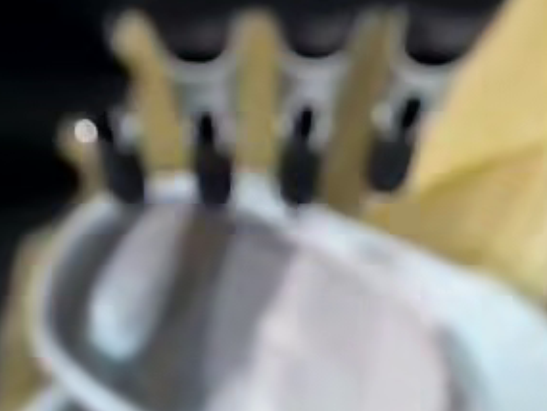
- So which is further, the spot at (288, 256) or the spot at (499, 48)?
- It would be the spot at (499, 48).
- So which is further, the spot at (494, 112) or the spot at (73, 204)?
- It would be the spot at (494, 112).
- So which is further, the spot at (18, 135) or the spot at (465, 406)?
- It would be the spot at (465, 406).
